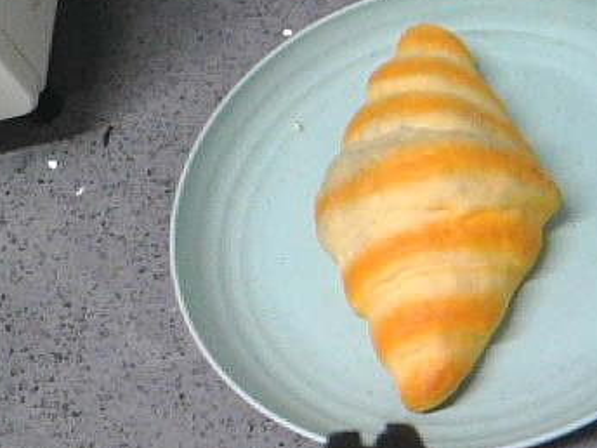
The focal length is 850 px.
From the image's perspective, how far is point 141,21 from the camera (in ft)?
1.425

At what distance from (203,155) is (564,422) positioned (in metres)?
0.171

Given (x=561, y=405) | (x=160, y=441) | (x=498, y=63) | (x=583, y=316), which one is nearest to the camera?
(x=561, y=405)

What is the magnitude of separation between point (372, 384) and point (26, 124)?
22.1 centimetres

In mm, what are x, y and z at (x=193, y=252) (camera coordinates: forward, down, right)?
(318, 11, -38)

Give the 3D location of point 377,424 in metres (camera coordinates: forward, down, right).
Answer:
(0.273, 0.065, 0.025)

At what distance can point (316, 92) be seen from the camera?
36.2cm

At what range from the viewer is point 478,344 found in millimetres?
266

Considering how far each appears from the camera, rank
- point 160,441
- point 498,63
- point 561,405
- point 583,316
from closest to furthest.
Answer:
point 561,405
point 583,316
point 160,441
point 498,63

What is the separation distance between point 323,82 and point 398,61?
0.170ft

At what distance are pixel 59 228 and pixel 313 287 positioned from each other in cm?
12.1

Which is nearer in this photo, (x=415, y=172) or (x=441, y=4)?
(x=415, y=172)

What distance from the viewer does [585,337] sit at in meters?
0.273

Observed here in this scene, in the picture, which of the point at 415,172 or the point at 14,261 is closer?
the point at 415,172

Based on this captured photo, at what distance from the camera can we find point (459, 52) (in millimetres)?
325

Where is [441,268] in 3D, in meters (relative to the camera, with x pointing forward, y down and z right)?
(0.265, 0.014, 0.045)

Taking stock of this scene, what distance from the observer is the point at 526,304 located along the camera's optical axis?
28.7cm

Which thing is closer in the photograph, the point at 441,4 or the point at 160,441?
the point at 160,441

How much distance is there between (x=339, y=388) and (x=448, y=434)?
4.4cm

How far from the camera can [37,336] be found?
1.123 feet

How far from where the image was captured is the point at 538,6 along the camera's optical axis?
337 millimetres

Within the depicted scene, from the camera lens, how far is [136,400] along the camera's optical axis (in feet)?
1.029

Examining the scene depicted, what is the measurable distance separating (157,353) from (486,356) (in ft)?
0.403
